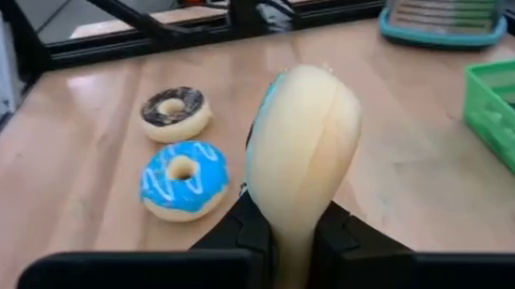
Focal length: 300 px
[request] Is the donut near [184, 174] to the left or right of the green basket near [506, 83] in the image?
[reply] left
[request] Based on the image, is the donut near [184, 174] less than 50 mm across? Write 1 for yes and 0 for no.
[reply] 0
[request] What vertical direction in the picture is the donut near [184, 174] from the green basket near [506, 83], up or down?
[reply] down
